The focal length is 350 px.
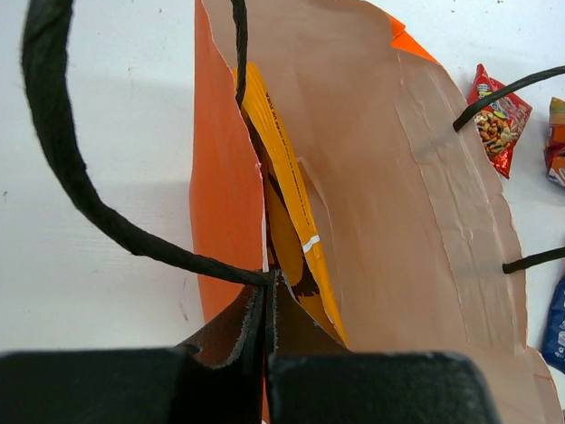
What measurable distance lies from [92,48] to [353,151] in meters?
0.328

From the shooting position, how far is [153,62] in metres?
0.417

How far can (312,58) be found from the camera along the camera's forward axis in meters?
0.234

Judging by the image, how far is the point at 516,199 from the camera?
1.634ft

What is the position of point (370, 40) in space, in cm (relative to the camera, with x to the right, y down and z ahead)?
(5.2, -10.1, 20.5)

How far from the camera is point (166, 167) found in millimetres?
393

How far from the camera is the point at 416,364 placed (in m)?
0.034

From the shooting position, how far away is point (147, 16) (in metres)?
0.428

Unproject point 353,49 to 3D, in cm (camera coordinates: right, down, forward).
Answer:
(4.4, -10.0, 21.6)

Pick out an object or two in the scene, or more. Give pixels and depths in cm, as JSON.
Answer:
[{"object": "orange-yellow packet", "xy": [282, 166], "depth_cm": 15.6}]

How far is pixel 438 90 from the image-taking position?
0.670ft

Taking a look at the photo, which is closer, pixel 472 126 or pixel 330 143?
pixel 472 126

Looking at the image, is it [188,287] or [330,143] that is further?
[188,287]

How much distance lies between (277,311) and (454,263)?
0.158m

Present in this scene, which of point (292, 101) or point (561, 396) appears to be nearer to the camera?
point (292, 101)

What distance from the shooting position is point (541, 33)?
592 mm

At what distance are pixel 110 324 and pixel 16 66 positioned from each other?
0.957ft

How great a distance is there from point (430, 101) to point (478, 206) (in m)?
0.068
